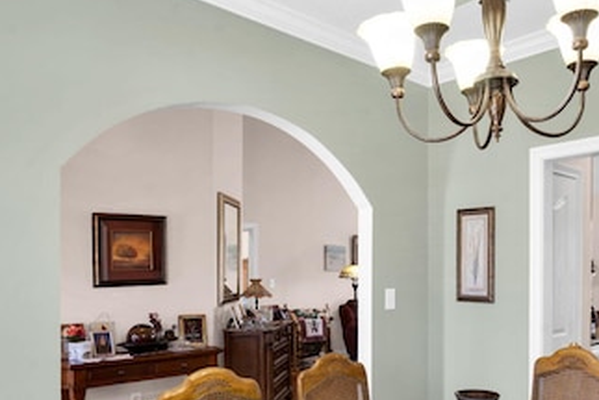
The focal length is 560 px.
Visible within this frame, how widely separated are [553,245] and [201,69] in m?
2.33

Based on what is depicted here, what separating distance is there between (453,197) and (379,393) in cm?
134

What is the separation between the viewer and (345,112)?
332cm

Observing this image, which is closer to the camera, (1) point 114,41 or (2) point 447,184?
(1) point 114,41

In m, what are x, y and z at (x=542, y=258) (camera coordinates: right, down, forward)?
(1.40, 0.33, 3.05)

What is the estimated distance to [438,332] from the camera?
3.54 metres

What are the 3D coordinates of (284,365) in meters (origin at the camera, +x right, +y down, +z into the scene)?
(-0.14, 1.68, 5.56)

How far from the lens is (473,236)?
340 cm

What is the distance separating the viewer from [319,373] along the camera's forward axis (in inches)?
87.7

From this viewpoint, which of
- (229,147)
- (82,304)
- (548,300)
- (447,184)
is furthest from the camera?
(229,147)

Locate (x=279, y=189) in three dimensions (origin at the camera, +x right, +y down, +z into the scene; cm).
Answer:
(-22, -10, 710)

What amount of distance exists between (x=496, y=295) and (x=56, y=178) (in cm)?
238

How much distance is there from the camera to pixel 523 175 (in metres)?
3.16

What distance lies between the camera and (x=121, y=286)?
4514 millimetres

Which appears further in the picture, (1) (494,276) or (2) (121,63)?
(1) (494,276)

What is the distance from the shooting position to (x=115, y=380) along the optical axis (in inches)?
155

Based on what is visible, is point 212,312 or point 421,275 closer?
point 421,275

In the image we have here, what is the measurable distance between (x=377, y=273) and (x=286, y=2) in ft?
5.08

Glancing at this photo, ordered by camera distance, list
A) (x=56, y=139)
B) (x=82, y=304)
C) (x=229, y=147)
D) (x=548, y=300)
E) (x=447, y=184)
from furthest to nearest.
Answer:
(x=229, y=147), (x=82, y=304), (x=447, y=184), (x=548, y=300), (x=56, y=139)

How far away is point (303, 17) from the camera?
3.07 metres

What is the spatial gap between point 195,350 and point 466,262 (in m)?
2.16

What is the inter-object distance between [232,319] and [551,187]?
123 inches

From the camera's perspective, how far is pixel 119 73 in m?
2.50
